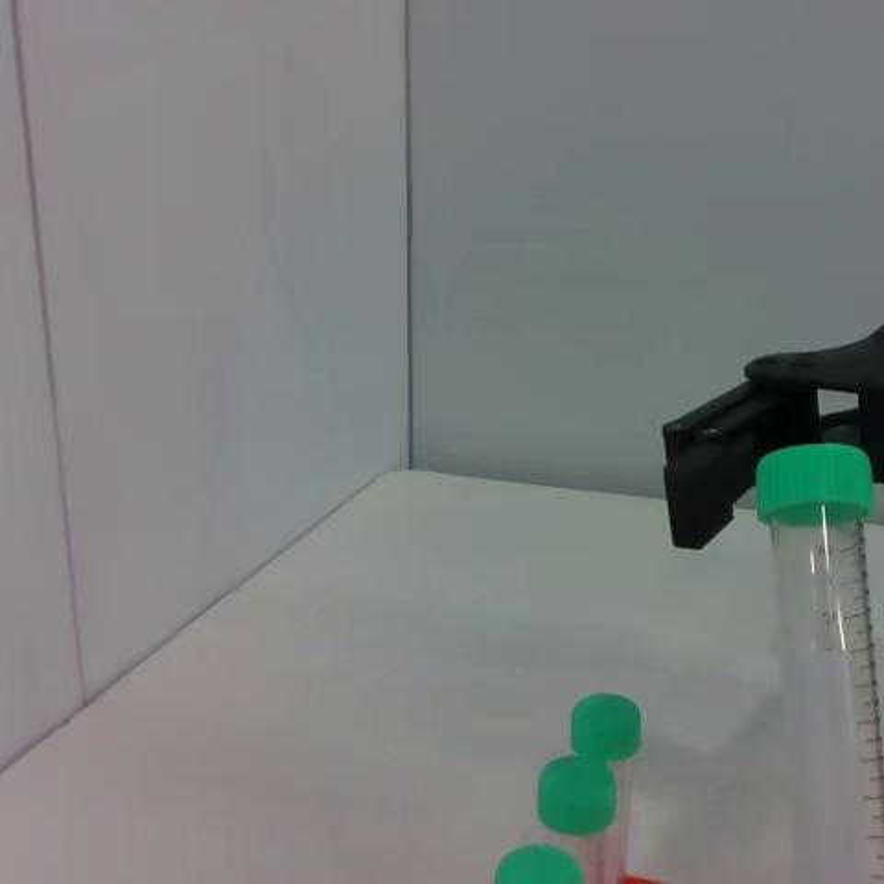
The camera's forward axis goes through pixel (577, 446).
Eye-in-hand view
Query: What translation vector, in meters, points from the camera to the test tube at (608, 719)? Axes: x right, y down, z forward.
Result: (0.009, 0.079, 0.324)
